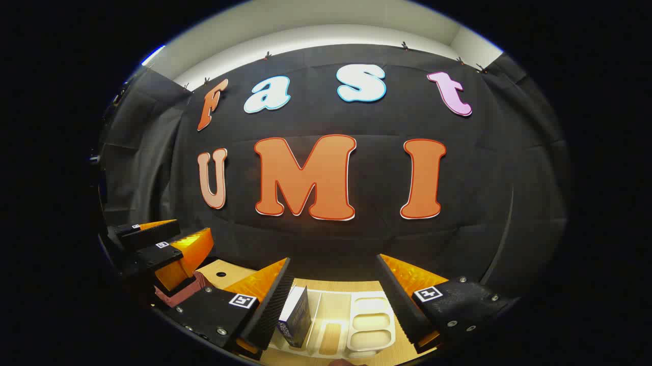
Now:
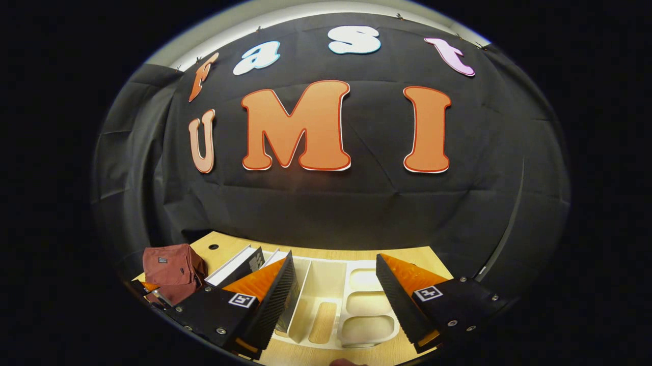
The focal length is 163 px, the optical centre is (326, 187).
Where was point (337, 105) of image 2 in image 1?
[344, 161]
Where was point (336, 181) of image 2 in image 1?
[341, 227]
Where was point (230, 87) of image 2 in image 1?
[241, 125]
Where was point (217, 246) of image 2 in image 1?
[224, 274]
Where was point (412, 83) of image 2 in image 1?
[412, 136]
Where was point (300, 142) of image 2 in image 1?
[310, 195]
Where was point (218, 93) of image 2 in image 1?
[229, 130]
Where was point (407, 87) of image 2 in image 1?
[407, 141]
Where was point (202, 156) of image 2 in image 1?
[213, 193]
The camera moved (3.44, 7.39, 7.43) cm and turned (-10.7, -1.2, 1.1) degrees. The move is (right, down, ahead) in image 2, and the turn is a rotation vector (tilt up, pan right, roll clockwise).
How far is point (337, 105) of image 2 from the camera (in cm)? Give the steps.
Match in image 1: (344, 161)
Lens distortion: too large to triangulate
Estimated depth ≈ 39.8 cm
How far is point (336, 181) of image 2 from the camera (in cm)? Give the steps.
Match in image 1: (341, 227)
Lens distortion: too large to triangulate
Estimated depth ≈ 47.5 cm
